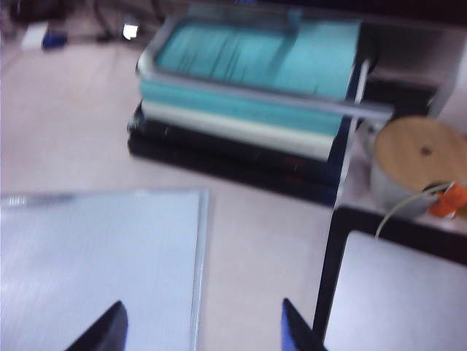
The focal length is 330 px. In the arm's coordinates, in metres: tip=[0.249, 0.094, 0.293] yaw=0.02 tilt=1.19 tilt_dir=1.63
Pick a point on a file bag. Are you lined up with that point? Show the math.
File bag: pixel (95, 256)
Spot straight below the gripper: below the picture
Gap right in the picture ≈ -0.183 m
Gap up in the picture ≈ 0.128 m
Picture right, in the arm's axes = (cos(yaw), sin(yaw)) = (cos(0.02), sin(0.02)) = (1.000, 0.020)
Picture up, in the arm's axes = (-sin(yaw), cos(yaw)) = (-0.020, 1.000)
Move = gap right · picture right + gap up · picture up = -0.183 · (1.000, 0.020) + 0.128 · (-0.020, 1.000) = (-0.186, 0.124) m
Target = tip + move = (0.249, 0.094) + (-0.186, 0.124) = (0.063, 0.218) m
Length of the move = √((-0.186)² + 0.124²) = 0.224 m
Lined up (within 0.02 m)? 0.224 ≥ 0.02, so no
